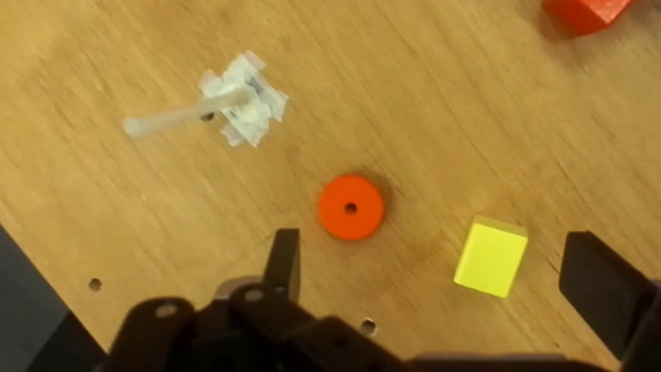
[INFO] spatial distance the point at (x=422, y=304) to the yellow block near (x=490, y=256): 5.8 centimetres.
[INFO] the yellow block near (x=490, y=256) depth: 24.8 centimetres.
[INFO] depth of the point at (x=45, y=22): 28.8 centimetres.
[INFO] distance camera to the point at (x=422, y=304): 28.6 centimetres.
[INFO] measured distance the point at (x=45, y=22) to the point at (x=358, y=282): 23.7 centimetres.
